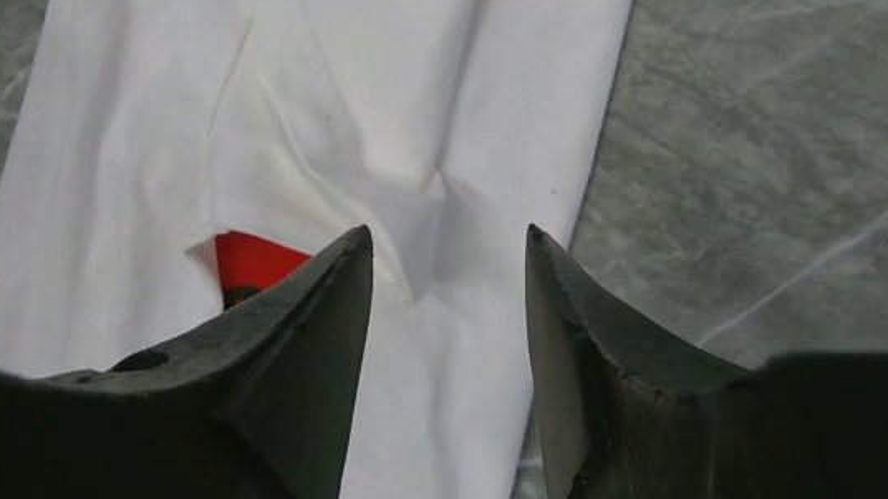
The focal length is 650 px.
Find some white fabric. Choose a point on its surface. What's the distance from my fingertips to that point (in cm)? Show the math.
Where the fingertips would meet: pixel (445, 245), depth ~ 14.9 cm
White fabric: pixel (340, 9), depth ~ 28.9 cm
Forward = object depth - fingertip depth = 28.9 - 14.9 = 14.0 cm
Right of the fingertips ~ -5.2 cm
Down from the fingertips ~ -8.7 cm
Straight-line distance = sqrt(forward**2 + right**2 + down**2) = sqrt(14.0**2 + (-5.2)**2 + (-8.7)**2) = 17.3 cm
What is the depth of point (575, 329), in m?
0.09
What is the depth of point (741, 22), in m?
0.28
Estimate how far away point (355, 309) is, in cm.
13.1
